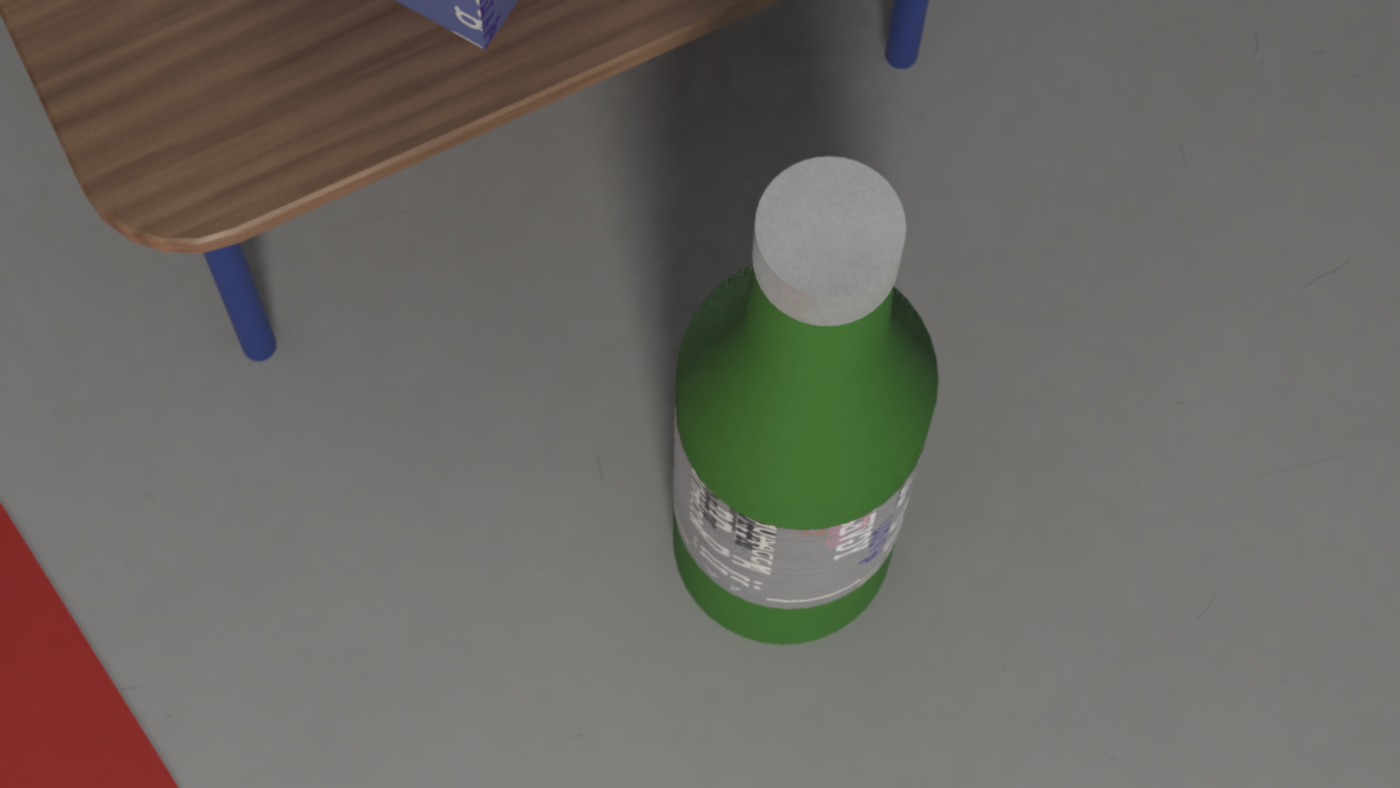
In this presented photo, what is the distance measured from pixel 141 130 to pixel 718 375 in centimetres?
15.9

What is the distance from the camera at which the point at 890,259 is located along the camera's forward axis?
1.901 feet

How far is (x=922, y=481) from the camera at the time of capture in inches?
31.75

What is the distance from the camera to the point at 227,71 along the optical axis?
0.705m

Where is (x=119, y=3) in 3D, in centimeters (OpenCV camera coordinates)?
(-14.1, -9.5, 71.0)

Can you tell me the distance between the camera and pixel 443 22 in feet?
2.317

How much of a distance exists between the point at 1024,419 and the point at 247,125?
0.782ft

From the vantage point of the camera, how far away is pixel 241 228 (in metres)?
0.693

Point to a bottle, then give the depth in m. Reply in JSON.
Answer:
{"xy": [802, 411], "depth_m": 0.634}

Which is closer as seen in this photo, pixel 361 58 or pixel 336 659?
pixel 361 58

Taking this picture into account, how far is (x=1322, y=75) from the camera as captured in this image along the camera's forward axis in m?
0.847

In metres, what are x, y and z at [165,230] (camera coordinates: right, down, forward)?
(-0.126, -0.039, 0.692)

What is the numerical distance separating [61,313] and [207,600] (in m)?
0.094

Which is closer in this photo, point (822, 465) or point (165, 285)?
point (822, 465)

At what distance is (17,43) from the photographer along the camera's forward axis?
0.707 metres

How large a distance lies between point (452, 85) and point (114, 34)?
0.272 feet

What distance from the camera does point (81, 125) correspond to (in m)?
0.700

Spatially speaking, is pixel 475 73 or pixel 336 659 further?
pixel 336 659
